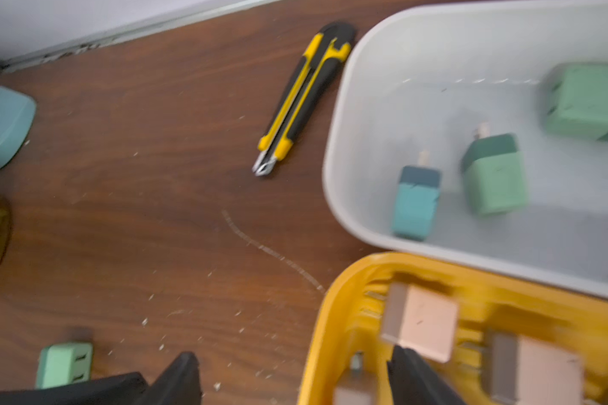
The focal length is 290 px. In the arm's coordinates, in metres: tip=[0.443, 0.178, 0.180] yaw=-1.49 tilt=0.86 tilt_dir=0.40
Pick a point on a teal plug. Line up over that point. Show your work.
Teal plug: at (419, 182)
Spot straight below the gripper: (350, 336)
Error right in the image ≈ 0.060 m
Error up in the image ≈ 0.099 m
Image right, in the arm's axes = (cos(yaw), sin(yaw)) = (cos(-1.49), sin(-1.49)) = (0.081, -0.997)
Image up, in the arm's axes = (-sin(yaw), cos(yaw)) = (0.997, 0.081)
Move = error right × image right + error up × image up = 0.060 × (0.081, -0.997) + 0.099 × (0.997, 0.081) = (0.104, -0.052) m
Goal = tip + move = (0.443, 0.178) + (0.104, -0.052) = (0.547, 0.126) m
Distance to move = √(0.104² + (-0.052)²) = 0.116 m
Lined up already (within 0.02 m)? 0.116 ≥ 0.02, so no
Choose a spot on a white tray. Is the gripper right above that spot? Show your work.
White tray: at (448, 67)
Spot straight below the gripper: (350, 336)
Error right in the image ≈ 0.095 m
Error up in the image ≈ 0.190 m
Image right, in the arm's axes = (cos(yaw), sin(yaw)) = (cos(-1.49), sin(-1.49)) = (0.081, -0.997)
Image up, in the arm's axes = (-sin(yaw), cos(yaw)) = (0.997, 0.081)
Move = error right × image right + error up × image up = 0.095 × (0.081, -0.997) + 0.190 × (0.997, 0.081) = (0.197, -0.079) m
Goal = tip + move = (0.443, 0.178) + (0.197, -0.079) = (0.640, 0.099) m
Distance to move = √(0.197² + (-0.079)²) = 0.212 m
Lined up (within 0.02 m)? 0.212 ≥ 0.02, so no
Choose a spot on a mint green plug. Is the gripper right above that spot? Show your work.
Mint green plug: at (491, 162)
Spot straight below the gripper: (350, 336)
Error right in the image ≈ 0.104 m
Error up in the image ≈ 0.105 m
Image right, in the arm's axes = (cos(yaw), sin(yaw)) = (cos(-1.49), sin(-1.49)) = (0.081, -0.997)
Image up, in the arm's axes = (-sin(yaw), cos(yaw)) = (0.997, 0.081)
Move = error right × image right + error up × image up = 0.104 × (0.081, -0.997) + 0.105 × (0.997, 0.081) = (0.113, -0.095) m
Goal = tip + move = (0.443, 0.178) + (0.113, -0.095) = (0.556, 0.083) m
Distance to move = √(0.113² + (-0.095)²) = 0.148 m
Lined up (within 0.02 m)? 0.148 ≥ 0.02, so no
